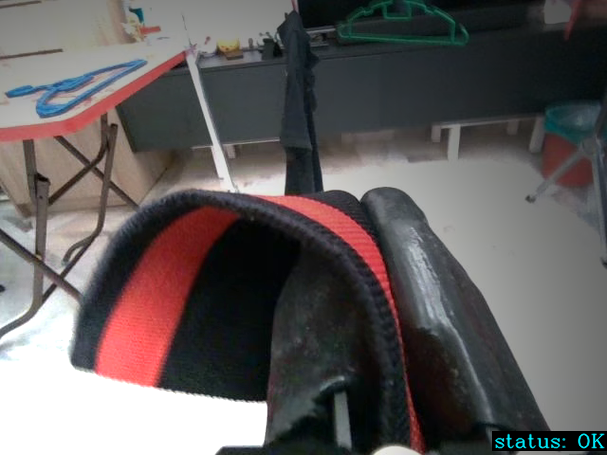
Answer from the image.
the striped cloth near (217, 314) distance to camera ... 3 inches
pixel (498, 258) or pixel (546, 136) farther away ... pixel (546, 136)
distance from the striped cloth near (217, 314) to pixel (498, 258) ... 51 inches
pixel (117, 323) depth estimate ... 3 inches
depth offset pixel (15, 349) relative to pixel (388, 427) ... 41 inches
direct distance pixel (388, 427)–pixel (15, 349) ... 55 inches
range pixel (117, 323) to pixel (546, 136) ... 70 inches
